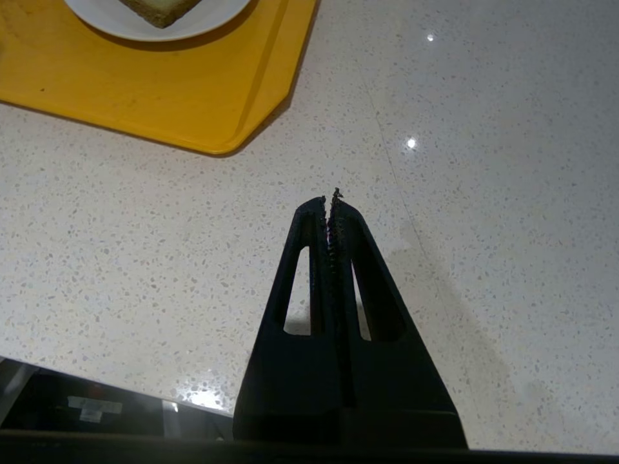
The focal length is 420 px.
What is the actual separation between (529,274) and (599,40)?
0.29m

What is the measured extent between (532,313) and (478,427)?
0.348 feet

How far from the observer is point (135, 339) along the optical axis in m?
0.30

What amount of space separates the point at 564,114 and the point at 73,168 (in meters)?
0.47

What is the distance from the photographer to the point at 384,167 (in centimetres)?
38.4

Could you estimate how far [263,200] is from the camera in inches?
14.02

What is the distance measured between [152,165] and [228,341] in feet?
0.54

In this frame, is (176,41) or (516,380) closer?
(516,380)

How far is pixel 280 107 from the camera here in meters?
0.39

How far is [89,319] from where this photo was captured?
0.30 m

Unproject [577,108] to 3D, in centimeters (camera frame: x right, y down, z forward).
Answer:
(26.9, -12.5, 43.6)

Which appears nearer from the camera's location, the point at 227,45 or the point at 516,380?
the point at 516,380

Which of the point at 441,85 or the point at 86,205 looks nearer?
the point at 86,205

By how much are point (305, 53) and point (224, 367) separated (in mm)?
302

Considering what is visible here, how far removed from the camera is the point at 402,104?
1.341 feet

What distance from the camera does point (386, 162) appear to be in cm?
38.6

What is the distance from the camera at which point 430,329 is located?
1.124 ft

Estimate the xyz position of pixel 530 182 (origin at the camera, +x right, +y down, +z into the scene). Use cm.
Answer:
(20.5, -4.6, 40.0)

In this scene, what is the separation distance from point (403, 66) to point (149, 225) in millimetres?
291

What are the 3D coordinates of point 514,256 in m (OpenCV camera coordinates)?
(0.177, 0.022, 0.374)

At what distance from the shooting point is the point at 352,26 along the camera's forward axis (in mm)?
432
